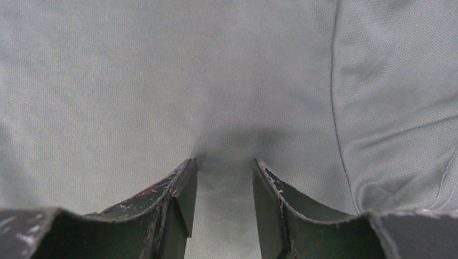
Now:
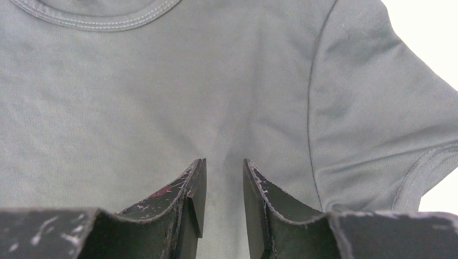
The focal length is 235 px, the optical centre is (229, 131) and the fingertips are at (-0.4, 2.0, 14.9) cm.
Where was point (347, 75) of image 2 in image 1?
[380, 23]
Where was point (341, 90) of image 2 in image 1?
[374, 41]
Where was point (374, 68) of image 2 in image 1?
[414, 10]
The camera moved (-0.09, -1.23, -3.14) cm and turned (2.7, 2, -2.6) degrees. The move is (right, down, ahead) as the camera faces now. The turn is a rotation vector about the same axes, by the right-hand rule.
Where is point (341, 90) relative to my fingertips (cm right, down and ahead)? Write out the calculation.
In image 1: (374, 41)
Lens distortion: small
Corrected for the turn = (374, 41) rotated by (-2.7, -2, 2.6) degrees = (364, 61)
Shift in y = 61 - 90 = -29 px
Pixels from centre = 61 - 131 = -70 px
Depth = (focal length * move down - pixels from centre * move ahead) / shift = (235 * (-1.23) - (-70) * (-3.14)) / (-29) = (-289.05 - 219.8) / (-29) = -508.85 / (-29) = 17.5 cm
Right of the camera = (x - centre x) * depth / focal length = (341 - 229) * 17.5 / 235 = 8.3 cm
Down from the camera = (y - centre y) * depth / focal length = (90 - 131) * 17.5 / 235 = -3.1 cm
From the fingertips = (right, down, depth) - fingertips = (8.3, -3.1, 17.5) - (-0.4, 2.0, 14.9) = (8.7, -5.1, 2.6) cm
Between the fingers? no
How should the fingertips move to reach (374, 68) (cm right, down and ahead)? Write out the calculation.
In image 1: (414, 10)
Lens distortion: small
Corrected for the turn = (414, 10) rotated by (-2.7, -2, 2.6) degrees = (402, 34)
Shift in y = 34 - 68 = -34 px
Pixels from centre = 34 - 131 = -97 px
Depth = (focal length * move down - pixels from centre * move ahead) / shift = (235 * (-1.23) - (-97) * (-3.14)) / (-34) = (-289.05 - 304.58) / (-34) = -593.63 / (-34) = 17.5 cm
Right of the camera ~ 11.0 cm
Down from the camera ~ -4.8 cm
From the fingertips = (right, down, depth) - fingertips = (11.0, -4.8, 17.5) - (-0.4, 2.0, 14.9) = (11.4, -6.8, 2.6) cm
Between the fingers? no
